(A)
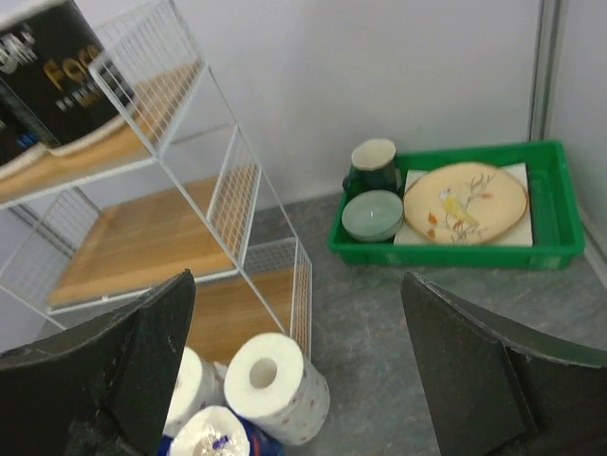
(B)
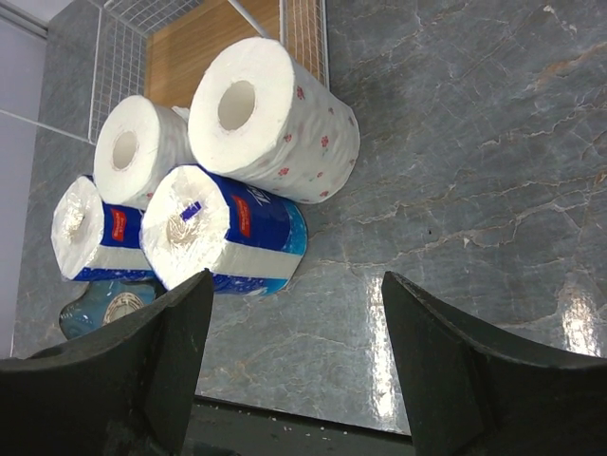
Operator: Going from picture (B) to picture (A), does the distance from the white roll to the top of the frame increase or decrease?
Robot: increase
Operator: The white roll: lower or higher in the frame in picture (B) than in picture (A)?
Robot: higher
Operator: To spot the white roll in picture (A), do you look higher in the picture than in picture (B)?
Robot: no
